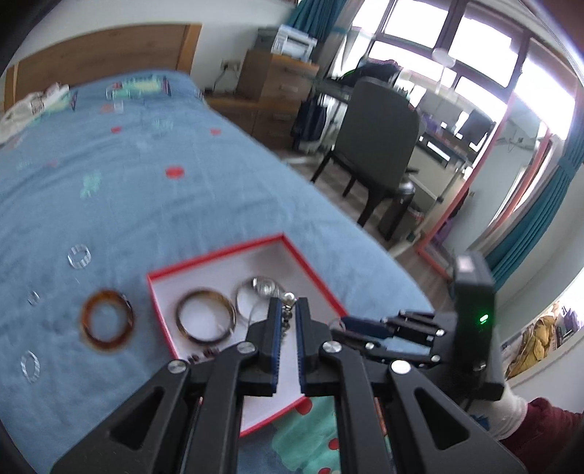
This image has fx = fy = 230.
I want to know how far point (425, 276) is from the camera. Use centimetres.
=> 128.4
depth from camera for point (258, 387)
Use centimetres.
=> 6.7
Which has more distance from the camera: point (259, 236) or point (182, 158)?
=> point (182, 158)
